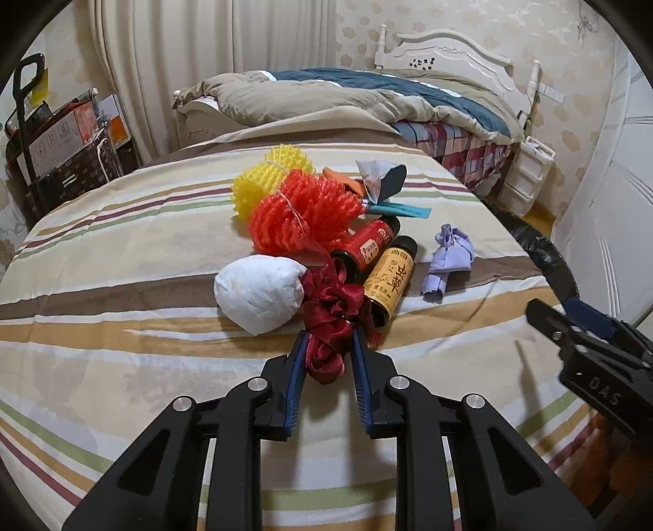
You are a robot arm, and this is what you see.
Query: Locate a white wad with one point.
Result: (x=259, y=292)
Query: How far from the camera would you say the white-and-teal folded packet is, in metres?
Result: This photo doesn't show any white-and-teal folded packet.
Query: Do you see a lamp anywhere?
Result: no
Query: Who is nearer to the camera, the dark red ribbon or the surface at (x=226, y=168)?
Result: The dark red ribbon is closer to the camera.
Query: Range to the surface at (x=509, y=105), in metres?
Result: 1.137 meters, roughly.
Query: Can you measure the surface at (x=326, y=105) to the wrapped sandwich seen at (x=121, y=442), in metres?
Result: There isn't a wrapped sandwich in this view.
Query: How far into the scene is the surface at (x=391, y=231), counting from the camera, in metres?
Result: Approximately 0.179 meters.
